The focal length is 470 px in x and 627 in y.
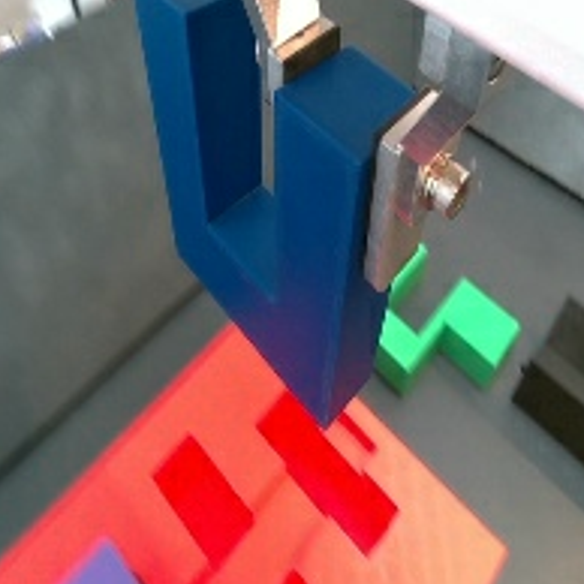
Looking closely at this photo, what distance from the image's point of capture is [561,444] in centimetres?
37.9

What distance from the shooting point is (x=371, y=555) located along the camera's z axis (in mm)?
294

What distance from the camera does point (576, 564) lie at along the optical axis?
0.333 metres

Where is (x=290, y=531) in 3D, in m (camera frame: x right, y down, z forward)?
(-0.001, 0.119, 0.309)

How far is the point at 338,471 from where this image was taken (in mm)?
327

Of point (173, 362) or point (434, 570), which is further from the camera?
point (173, 362)

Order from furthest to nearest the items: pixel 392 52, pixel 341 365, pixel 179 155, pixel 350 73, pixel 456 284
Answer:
pixel 392 52 > pixel 456 284 > pixel 179 155 > pixel 341 365 > pixel 350 73

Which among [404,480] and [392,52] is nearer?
[404,480]

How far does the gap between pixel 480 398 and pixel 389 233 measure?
31.7cm

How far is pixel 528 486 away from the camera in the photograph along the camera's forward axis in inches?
14.35

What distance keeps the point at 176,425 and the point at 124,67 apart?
25.2 cm

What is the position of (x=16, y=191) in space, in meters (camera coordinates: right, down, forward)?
(-0.221, -0.061, 0.388)

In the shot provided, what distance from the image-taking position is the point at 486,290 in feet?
1.532

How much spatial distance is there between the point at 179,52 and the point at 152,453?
229 mm

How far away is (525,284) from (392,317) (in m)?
0.159

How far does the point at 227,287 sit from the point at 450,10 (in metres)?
0.150

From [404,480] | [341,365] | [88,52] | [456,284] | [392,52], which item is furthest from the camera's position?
[392,52]

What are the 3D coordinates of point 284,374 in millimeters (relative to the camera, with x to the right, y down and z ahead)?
(-3, 26, 201)

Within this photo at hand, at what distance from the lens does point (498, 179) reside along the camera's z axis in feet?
1.809

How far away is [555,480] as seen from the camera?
0.366 m

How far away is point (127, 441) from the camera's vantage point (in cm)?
33.5

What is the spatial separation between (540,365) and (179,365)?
0.307 metres

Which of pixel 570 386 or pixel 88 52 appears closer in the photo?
pixel 570 386
